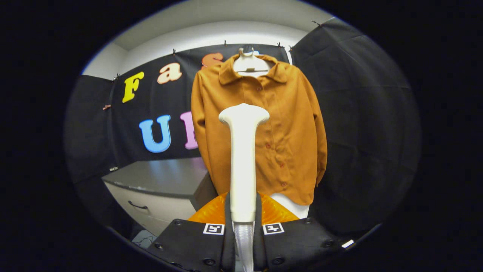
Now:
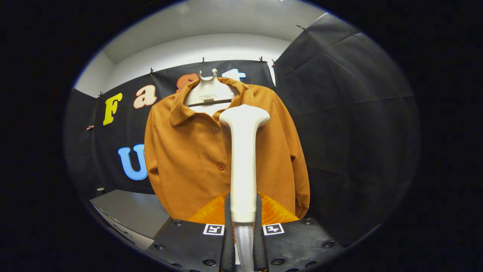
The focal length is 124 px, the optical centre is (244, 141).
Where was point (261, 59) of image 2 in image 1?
[279, 44]
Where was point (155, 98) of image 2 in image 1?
[180, 73]
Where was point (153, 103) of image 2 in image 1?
[178, 77]
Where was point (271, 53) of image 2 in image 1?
[287, 39]
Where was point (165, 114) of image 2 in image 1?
[212, 77]
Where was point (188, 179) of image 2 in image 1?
hidden
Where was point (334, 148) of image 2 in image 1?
[345, 123]
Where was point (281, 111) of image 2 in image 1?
[306, 84]
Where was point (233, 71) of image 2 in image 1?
[254, 53]
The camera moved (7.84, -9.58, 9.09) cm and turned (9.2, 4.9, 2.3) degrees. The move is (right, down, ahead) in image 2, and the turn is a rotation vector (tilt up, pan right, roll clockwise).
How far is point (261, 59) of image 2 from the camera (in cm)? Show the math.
Same point in image 1: (279, 44)
Lens distortion: too large to triangulate
Estimated depth ≈ 103.0 cm
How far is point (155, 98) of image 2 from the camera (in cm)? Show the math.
Same point in image 1: (180, 73)
Lens distortion: too large to triangulate
Estimated depth ≈ 75.7 cm
